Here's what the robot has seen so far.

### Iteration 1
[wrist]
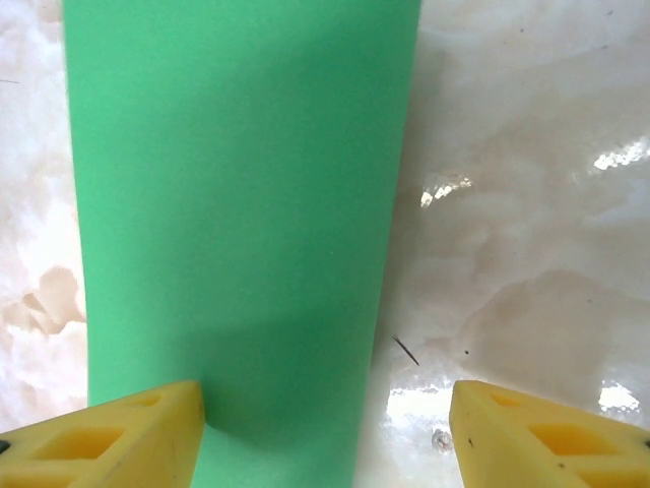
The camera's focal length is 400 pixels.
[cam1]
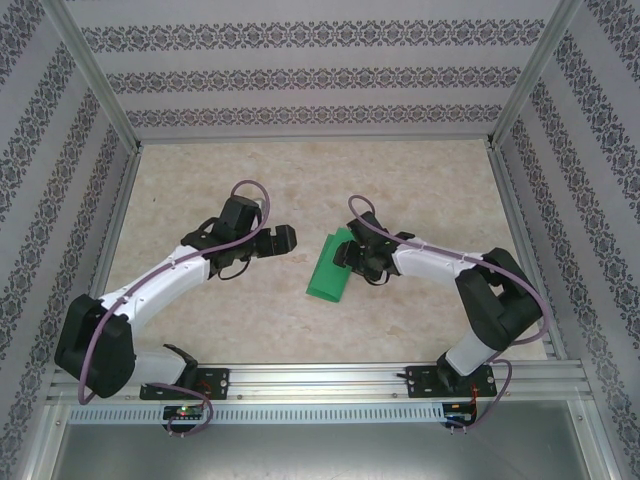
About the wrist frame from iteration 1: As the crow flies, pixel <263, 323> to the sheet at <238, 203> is 30 millimetres.

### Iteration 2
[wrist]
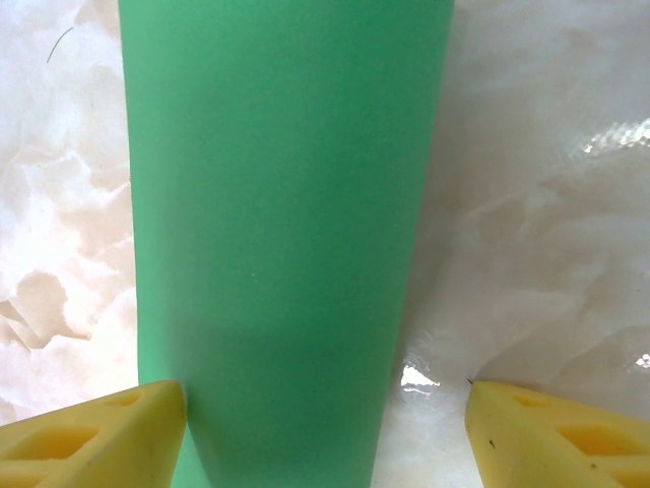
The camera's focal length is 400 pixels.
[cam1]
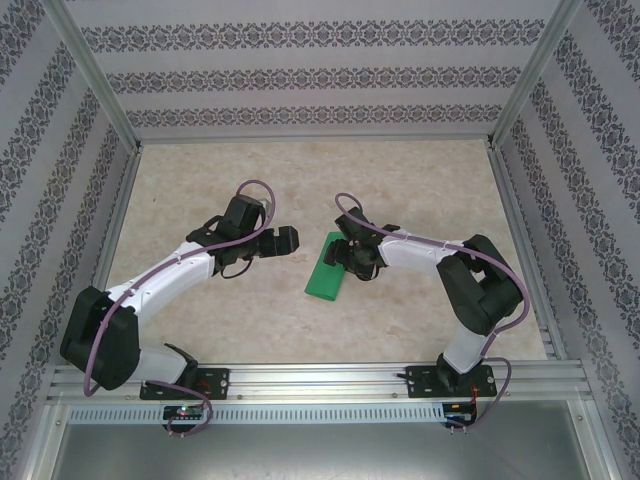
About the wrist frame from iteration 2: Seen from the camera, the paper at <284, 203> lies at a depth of 80 millimetres.
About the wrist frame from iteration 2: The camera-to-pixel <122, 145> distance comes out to 108 millimetres.
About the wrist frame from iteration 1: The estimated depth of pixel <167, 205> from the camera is 97 millimetres.
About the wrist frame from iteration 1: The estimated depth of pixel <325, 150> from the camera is 91 millimetres.
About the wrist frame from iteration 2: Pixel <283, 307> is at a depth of 85 millimetres.
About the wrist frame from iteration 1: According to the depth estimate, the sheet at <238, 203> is 94 millimetres from the camera.
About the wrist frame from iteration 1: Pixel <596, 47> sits 82 millimetres from the camera.
